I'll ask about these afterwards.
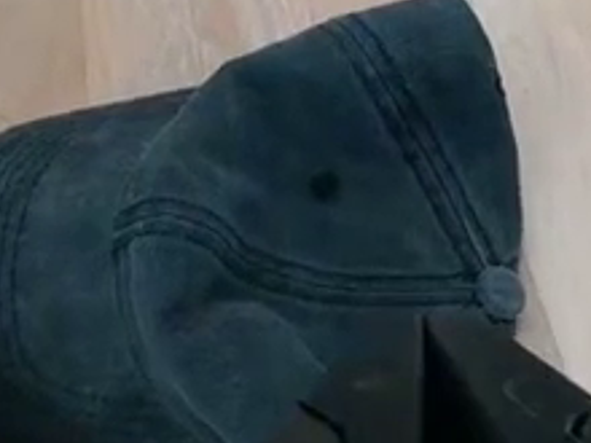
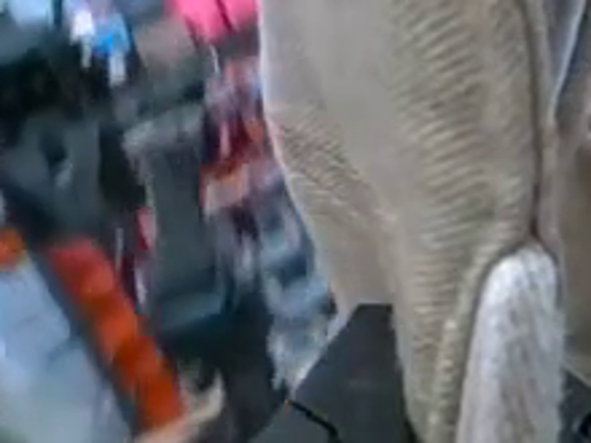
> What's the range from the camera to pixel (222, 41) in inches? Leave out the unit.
97.6
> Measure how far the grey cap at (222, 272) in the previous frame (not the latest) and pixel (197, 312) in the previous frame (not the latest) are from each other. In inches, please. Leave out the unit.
0.6
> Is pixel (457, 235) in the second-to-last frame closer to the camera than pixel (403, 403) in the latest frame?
No
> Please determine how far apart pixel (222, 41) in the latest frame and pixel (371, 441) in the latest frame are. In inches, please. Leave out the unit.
97.6
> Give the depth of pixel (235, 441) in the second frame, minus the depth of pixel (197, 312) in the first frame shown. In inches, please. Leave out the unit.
19.1
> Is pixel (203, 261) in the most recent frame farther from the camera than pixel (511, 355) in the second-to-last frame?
Yes
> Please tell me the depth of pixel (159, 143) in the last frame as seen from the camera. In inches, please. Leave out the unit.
20.7
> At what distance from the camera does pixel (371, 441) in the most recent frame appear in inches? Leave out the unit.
2.7
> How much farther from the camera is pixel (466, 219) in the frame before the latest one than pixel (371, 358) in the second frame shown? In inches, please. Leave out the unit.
7.6
